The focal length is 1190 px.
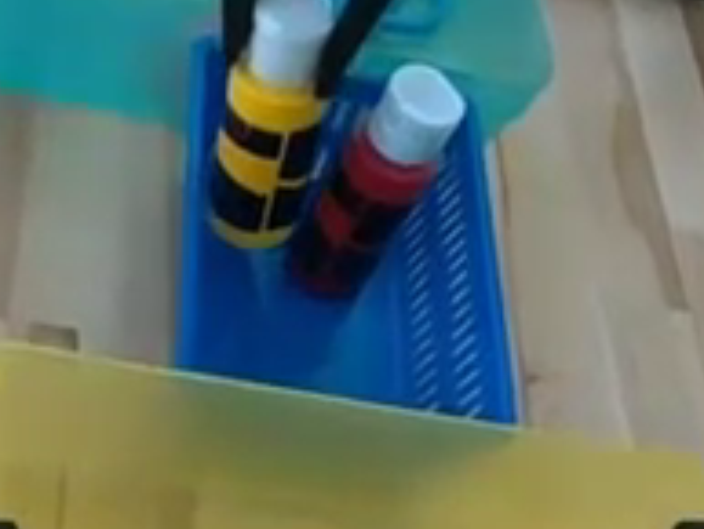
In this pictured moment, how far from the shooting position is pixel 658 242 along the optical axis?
55.5 centimetres

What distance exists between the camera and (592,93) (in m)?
0.603

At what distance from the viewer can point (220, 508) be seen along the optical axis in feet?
1.286

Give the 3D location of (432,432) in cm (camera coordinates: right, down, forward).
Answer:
(2.4, 5.3, 37.3)

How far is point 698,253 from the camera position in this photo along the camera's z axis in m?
0.560

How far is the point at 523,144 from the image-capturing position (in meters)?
0.562

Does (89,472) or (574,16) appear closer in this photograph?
(89,472)

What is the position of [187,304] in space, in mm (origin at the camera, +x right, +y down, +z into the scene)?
(-53, 13, 372)

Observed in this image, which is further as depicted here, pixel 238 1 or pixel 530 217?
pixel 530 217

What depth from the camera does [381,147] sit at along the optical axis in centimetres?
39.7

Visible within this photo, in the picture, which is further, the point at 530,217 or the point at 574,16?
the point at 574,16

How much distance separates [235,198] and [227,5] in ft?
0.236

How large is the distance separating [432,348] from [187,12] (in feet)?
0.503

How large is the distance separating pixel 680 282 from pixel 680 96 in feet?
0.414

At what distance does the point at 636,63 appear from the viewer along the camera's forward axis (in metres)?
0.630

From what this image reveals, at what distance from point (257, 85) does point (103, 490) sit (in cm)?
14.0

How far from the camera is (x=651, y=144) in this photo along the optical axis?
59.6 centimetres

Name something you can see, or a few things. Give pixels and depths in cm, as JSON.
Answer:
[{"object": "red bottle", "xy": [370, 195], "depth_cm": 41.1}, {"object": "yellow-and-black striped paint bottle", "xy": [260, 118], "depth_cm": 38.9}]
